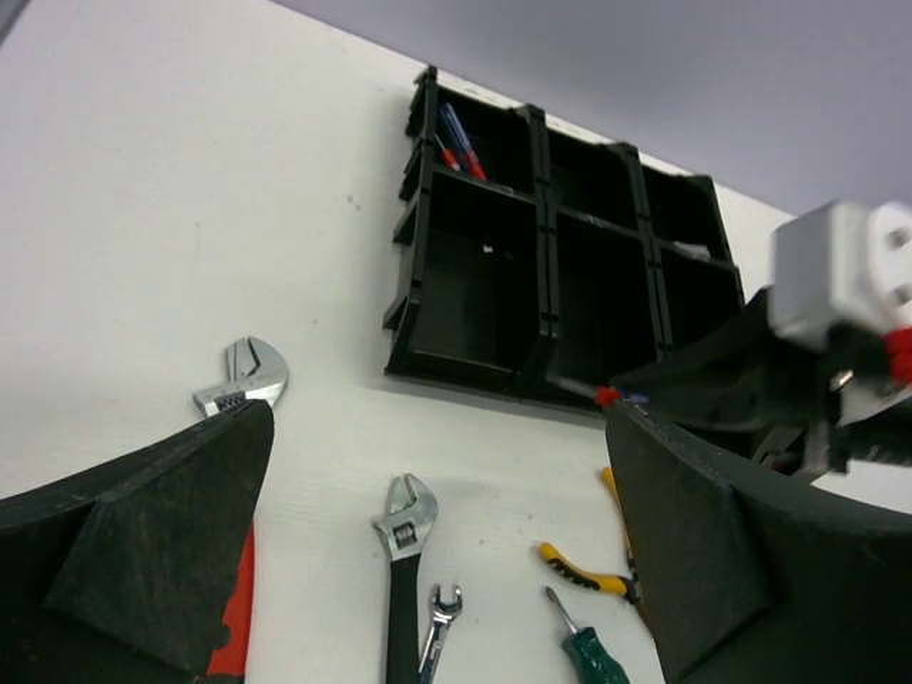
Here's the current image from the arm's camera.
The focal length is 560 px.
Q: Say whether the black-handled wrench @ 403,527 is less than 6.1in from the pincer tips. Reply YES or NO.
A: NO
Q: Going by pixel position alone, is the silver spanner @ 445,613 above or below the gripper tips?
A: below
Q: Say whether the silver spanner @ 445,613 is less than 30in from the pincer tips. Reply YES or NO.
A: YES
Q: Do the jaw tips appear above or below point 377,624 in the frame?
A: above
